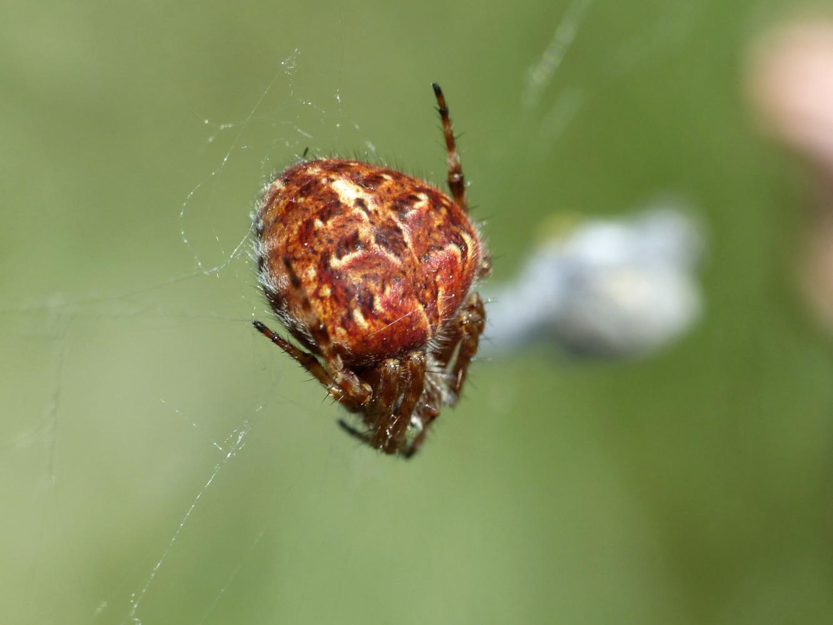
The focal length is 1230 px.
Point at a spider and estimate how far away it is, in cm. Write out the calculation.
Position in the image: (375, 289)
Opposite edges: (338, 159), (415, 451)
Span in pixels = √((415 - 338)² + (451 - 159)²) = 302 px
True span ≈ 1.1 cm
Depth = focal length × true span / span in pixels = 1230 × 1.1 / 302 = 4.5 cm
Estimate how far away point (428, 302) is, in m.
0.044
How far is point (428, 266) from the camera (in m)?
0.045
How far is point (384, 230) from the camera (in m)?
0.044
